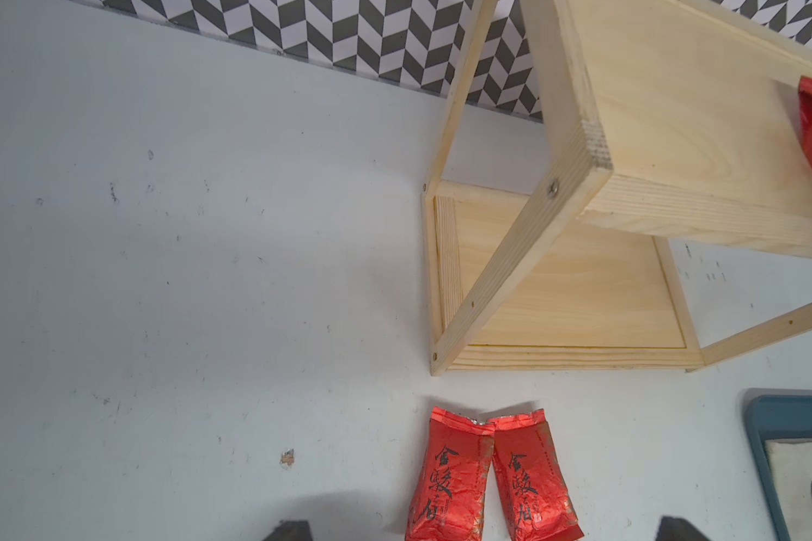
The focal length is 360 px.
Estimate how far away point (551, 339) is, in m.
0.351
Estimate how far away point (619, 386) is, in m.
0.384
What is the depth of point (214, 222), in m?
0.306
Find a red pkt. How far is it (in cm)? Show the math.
Pixel: (535, 497)
Opposite edges: (500, 493), (561, 474)
Apparent size = √((561 - 500)² + (493 - 474)²) = 64 px
True size ≈ 5.2 cm
Distance = focal length × true size / apparent size = 360 × 5.2 / 64 = 29.2 cm
